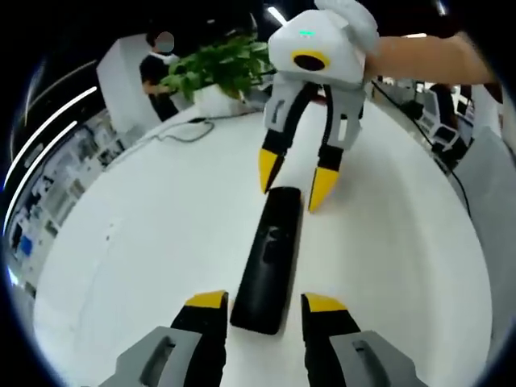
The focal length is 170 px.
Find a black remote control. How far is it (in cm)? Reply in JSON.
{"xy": [260, 301], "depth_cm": 11.9}
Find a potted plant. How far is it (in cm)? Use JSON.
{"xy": [214, 76], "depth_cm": 37.8}
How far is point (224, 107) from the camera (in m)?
0.51
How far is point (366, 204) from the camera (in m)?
0.18
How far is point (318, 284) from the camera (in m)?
0.13
